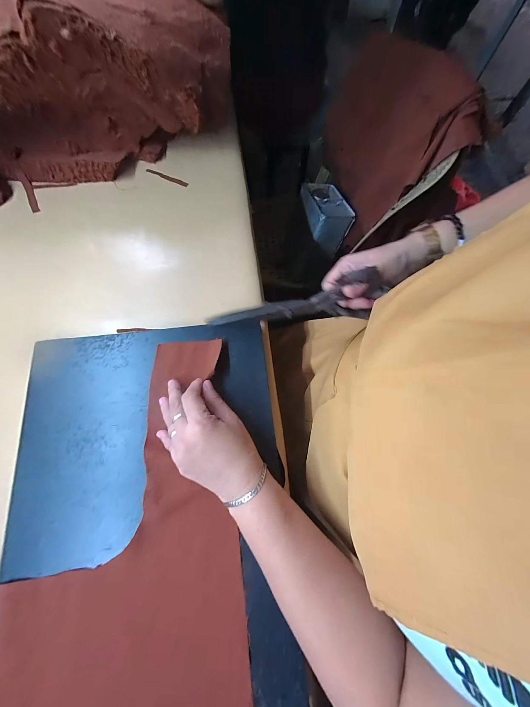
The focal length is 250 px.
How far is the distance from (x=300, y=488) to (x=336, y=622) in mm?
165

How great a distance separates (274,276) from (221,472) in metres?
0.70

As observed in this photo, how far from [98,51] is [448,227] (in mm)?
494

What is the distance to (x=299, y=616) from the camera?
0.21m

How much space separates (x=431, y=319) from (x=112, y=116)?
0.56 metres

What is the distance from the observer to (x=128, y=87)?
36.1 centimetres

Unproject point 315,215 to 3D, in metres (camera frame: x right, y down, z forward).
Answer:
(0.138, -0.377, 0.683)

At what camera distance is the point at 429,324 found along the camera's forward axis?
15.3 cm

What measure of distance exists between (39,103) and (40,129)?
0.03 m

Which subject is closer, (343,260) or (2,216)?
(343,260)

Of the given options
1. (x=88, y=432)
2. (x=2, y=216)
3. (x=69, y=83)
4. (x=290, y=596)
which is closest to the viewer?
(x=290, y=596)

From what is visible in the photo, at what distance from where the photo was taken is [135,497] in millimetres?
283

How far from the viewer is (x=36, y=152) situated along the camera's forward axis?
42.2cm

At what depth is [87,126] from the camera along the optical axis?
0.40m

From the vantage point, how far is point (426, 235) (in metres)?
0.31

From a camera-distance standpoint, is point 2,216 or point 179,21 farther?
point 2,216

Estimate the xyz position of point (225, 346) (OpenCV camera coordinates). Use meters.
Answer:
(-0.052, -0.009, 0.333)

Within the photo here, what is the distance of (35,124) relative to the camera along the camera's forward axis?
402 mm

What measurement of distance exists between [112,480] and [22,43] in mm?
539

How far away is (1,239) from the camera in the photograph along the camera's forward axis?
400 millimetres

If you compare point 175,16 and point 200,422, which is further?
point 175,16

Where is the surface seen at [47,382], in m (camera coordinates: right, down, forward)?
(-0.271, 0.036, 0.312)

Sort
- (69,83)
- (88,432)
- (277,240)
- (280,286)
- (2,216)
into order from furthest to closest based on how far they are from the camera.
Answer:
(277,240) > (280,286) > (2,216) > (69,83) > (88,432)
